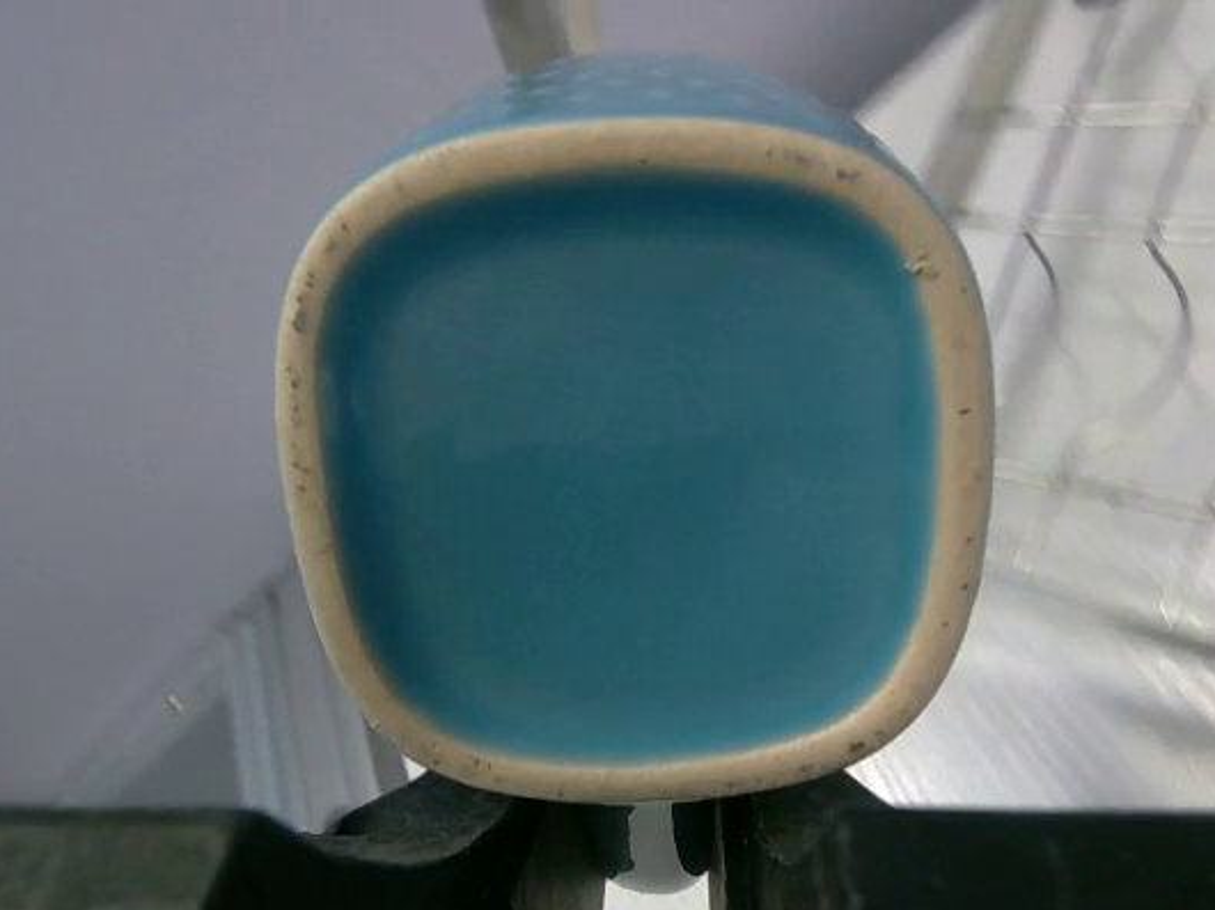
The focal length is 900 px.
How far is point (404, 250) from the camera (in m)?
0.061
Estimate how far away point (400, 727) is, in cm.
7.0
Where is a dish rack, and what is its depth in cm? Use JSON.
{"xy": [1170, 177], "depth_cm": 31.6}
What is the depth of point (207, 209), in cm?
36.3
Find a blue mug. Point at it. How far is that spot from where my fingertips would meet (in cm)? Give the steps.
Where the fingertips would meet: at (660, 658), depth ≈ 14.9 cm
Blue mug: at (636, 399), depth ≈ 6.4 cm
Forward = object depth − fingertip depth = 6.4 − 14.9 = -8.5 cm
Right of the fingertips ≈ 0.1 cm
Down from the fingertips ≈ -2.9 cm
Straight-line distance = √(forward² + right² + down²) = √((-8.5)² + 0.1² + (-2.9)²) = 9.0 cm
